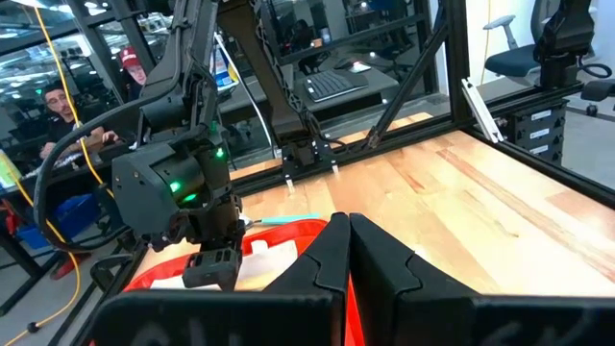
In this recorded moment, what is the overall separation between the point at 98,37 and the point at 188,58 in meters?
3.349

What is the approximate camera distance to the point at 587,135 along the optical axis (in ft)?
6.162

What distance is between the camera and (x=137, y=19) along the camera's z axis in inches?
36.41

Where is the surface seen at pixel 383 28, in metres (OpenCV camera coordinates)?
(0.801, -1.613, 3.381)

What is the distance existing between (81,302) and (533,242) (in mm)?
2355

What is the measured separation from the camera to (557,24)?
641mm

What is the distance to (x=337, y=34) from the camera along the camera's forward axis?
3402 mm

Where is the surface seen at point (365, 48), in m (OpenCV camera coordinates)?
(0.616, -1.426, 3.468)

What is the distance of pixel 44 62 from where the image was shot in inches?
115.95

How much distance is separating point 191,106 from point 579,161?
2074 mm

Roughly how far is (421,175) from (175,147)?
438 mm

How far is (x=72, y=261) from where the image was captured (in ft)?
7.753

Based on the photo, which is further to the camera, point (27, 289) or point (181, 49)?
point (27, 289)

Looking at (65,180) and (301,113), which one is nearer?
(301,113)

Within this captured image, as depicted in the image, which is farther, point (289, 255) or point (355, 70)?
point (355, 70)

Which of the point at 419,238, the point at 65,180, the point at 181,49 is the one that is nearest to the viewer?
the point at 181,49

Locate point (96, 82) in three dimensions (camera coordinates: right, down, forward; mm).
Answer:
(-2090, -918, 3011)

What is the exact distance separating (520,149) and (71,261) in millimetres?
2946

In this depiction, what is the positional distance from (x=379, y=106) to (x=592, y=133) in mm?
1725

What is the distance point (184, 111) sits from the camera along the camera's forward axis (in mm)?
325

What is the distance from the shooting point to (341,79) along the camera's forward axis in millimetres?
1161

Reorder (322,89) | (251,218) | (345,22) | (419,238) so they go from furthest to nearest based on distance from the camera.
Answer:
1. (345,22)
2. (322,89)
3. (251,218)
4. (419,238)

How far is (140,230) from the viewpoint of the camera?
301 millimetres
